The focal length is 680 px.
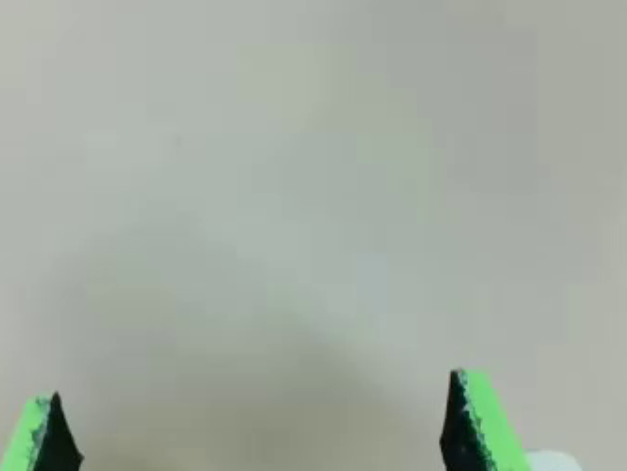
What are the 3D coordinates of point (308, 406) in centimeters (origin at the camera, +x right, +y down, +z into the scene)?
(-0.1, 6.3, 24.6)

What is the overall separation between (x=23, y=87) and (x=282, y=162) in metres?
0.101

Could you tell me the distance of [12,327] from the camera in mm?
223

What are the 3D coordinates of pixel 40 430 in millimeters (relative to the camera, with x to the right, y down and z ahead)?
(-51, 37, 117)

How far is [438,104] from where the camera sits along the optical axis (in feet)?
0.890

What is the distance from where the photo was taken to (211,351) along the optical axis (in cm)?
23.9

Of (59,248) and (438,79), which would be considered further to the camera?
(438,79)

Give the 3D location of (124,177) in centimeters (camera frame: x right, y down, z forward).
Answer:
(-6.8, -2.1, 23.8)

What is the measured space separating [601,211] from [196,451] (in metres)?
0.198

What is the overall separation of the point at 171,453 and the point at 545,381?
0.502ft

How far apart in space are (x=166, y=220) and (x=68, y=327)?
0.052 metres

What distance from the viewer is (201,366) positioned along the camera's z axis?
238 mm

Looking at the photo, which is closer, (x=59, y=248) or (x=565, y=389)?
(x=59, y=248)

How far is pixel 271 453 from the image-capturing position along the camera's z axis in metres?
0.240

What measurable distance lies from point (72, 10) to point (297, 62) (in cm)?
9.0

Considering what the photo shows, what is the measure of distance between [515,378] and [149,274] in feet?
0.494

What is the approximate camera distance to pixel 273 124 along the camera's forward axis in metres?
0.254

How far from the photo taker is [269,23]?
0.258 m

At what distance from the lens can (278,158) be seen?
253 millimetres

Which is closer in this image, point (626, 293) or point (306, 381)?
point (306, 381)

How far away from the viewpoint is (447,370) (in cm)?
26.0
